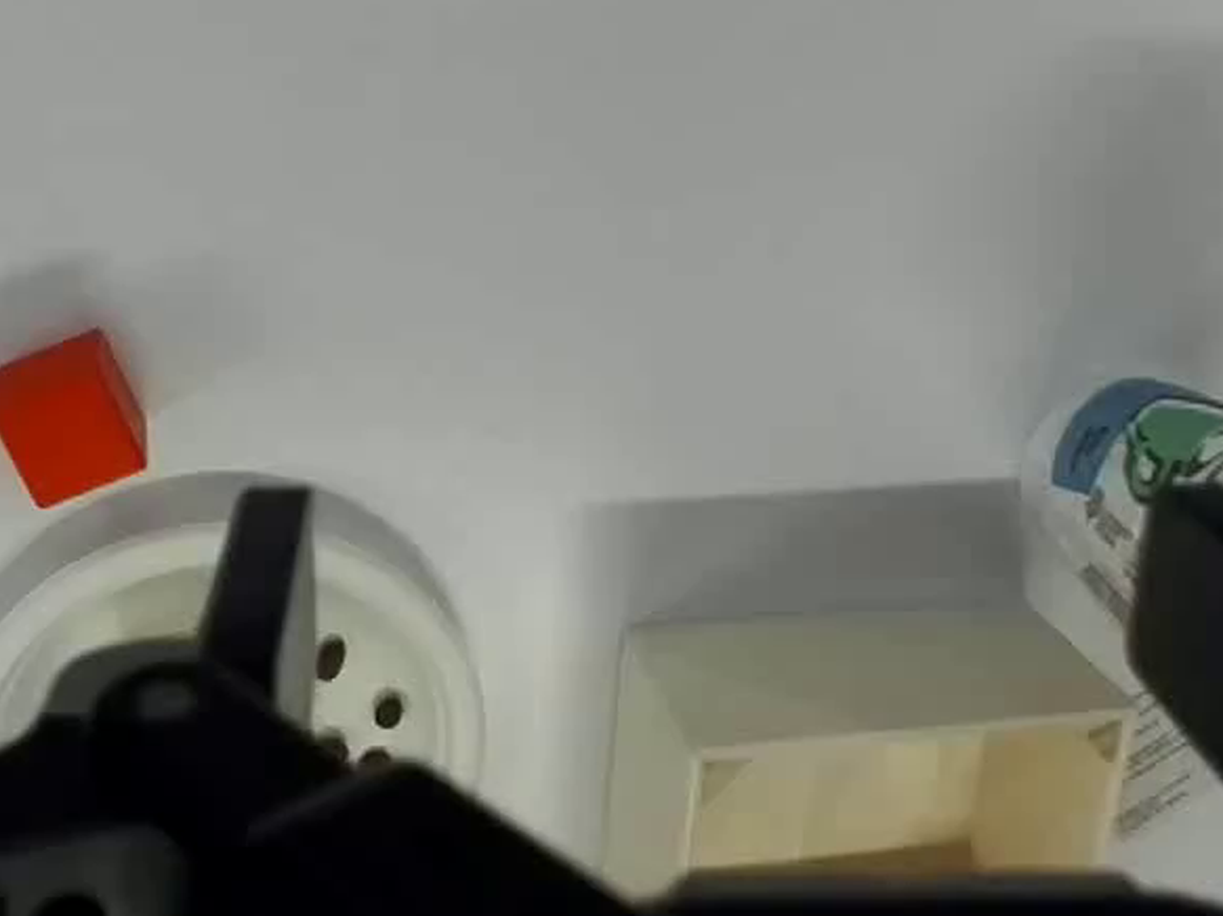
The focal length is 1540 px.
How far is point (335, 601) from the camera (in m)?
0.434
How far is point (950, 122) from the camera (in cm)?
41.4
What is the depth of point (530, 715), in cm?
46.0
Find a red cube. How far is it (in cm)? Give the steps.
Position in the image: (64, 412)
Opposite edges: (39, 349), (94, 488)
Size in pixels = √((94 - 39)² + (488 - 349)²) = 149 px
True size ≈ 3.8 cm
Distance from the camera = focal length × true size / size in pixels = 1540 × 3.8 / 149 = 39.3 cm
